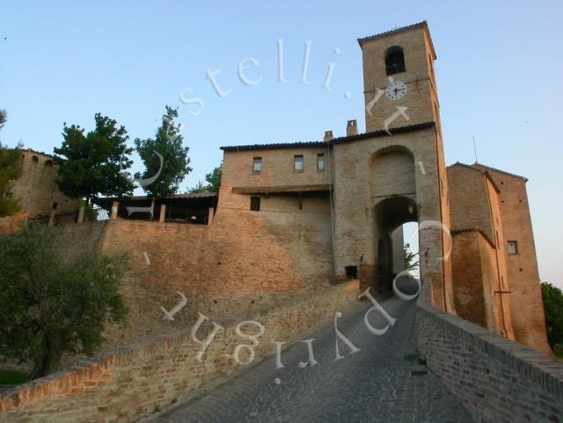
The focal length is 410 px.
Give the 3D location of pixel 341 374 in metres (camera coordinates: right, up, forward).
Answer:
(1.25, -3.37, 8.51)

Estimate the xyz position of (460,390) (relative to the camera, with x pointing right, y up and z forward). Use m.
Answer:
(2.76, -2.76, 6.31)

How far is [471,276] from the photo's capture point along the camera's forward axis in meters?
20.1

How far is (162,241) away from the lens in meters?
20.4

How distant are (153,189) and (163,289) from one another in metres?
7.19

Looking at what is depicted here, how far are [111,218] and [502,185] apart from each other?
89.8ft

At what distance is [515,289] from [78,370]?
2923 cm

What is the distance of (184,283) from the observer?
764 inches

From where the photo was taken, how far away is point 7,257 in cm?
1179

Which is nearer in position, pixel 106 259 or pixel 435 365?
pixel 435 365

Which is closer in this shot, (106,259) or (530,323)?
(106,259)

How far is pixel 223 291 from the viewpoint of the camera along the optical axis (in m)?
19.7

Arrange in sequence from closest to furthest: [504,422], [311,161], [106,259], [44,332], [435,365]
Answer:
1. [504,422]
2. [435,365]
3. [44,332]
4. [106,259]
5. [311,161]

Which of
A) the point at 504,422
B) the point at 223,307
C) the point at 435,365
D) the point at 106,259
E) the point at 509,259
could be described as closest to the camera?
the point at 504,422

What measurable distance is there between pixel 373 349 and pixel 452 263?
12.1 m

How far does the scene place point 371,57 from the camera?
27328 millimetres

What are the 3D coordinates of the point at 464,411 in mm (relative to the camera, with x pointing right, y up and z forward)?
(2710, -2944, 6055)

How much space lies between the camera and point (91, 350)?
38.5 ft

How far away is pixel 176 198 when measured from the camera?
24.0 meters

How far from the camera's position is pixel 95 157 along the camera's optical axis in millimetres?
24047

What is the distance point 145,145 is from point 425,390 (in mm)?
22156

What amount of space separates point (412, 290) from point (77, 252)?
18.2 metres

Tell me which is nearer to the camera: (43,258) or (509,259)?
(43,258)
